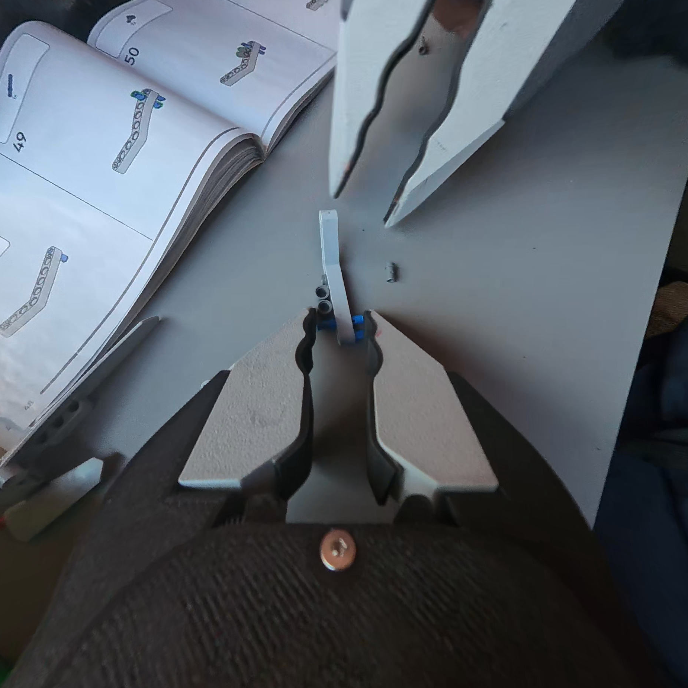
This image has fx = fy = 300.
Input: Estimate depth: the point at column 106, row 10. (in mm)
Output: 181 mm
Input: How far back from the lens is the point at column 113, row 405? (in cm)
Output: 13.7 cm
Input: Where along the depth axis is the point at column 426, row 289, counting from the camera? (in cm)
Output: 16.4 cm
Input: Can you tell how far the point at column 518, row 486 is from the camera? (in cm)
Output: 6.4 cm
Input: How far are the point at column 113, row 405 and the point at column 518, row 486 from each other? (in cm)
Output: 16.0 cm
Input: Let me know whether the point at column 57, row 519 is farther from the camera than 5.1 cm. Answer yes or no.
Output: yes
